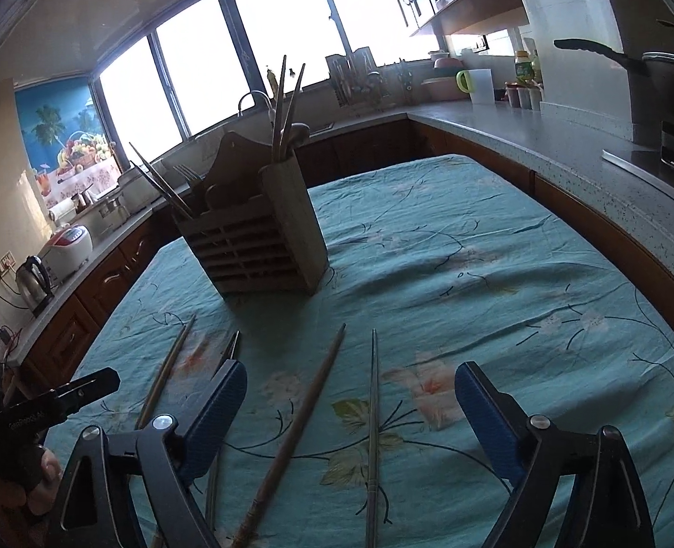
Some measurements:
**does point (x=411, y=441) exceed 300 mm in distance from the camera
Reply YES or NO.**
NO

**Depth of point (x=360, y=399) from the viewer?**
about 180 mm

**Is point (x=202, y=299) further back in the scene than point (x=359, y=308)? Reply YES or NO.**
YES

**Point (x=506, y=240): more than 170 mm from the lens or not? Reply YES or NO.**
YES

**Judge whether point (x=393, y=199) lies more than 1000 mm away from the camera. Reply YES or NO.**
NO

**the depth at point (x=266, y=257)?**
about 283 mm

**How much distance lies between point (x=393, y=199) and point (x=360, y=399), point to point?**
about 331 mm

**What's the 3D distance point (x=359, y=308) to point (x=266, y=257)?**
about 107 mm

